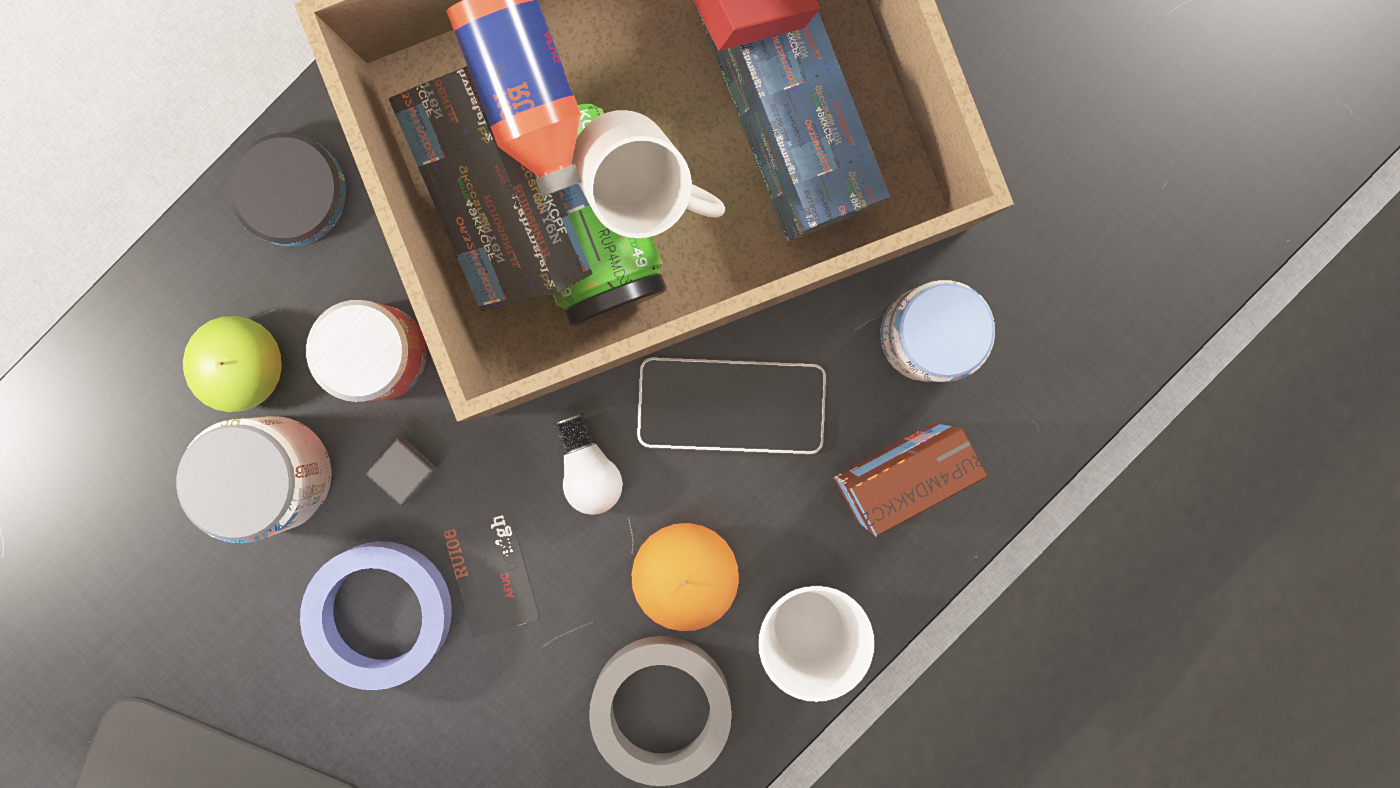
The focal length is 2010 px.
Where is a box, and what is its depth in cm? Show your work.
Pixel: (487, 197)
Endpoints: (443, 75), (539, 297)
Apparent size = √((539 - 443)² + (297 - 75)²) = 242 px
True size ≈ 17.3 cm
Distance from the camera = focal length · true size / apparent size = 2010 · 17.3 / 242 = 143.7 cm
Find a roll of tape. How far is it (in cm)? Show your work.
Pixel: (334, 646)
Endpoints: (321, 668), (429, 560)
Apparent size = √((429 - 321)² + (668 - 560)²) = 153 px
True size ≈ 11.5 cm
Distance from the camera = focal length · true size / apparent size = 2010 · 11.5 / 153 = 151.1 cm
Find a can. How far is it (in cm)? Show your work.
Pixel: (287, 189)
Endpoints: (229, 189), (345, 189)
Apparent size = 345 - 229 = 116 px
True size ≈ 8.8 cm
Distance from the camera = focal length · true size / apparent size = 2010 · 8.8 / 116 = 152.5 cm
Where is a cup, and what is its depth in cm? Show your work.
Pixel: (816, 643)
Endpoints: (776, 684), (856, 603)
Apparent size = √((856 - 776)² + (684 - 603)²) = 114 px
True size ≈ 8.5 cm
Distance from the camera = focal length · true size / apparent size = 2010 · 8.5 / 114 = 149.9 cm
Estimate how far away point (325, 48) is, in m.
1.342
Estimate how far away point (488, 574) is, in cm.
156.4
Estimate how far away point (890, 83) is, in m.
1.560
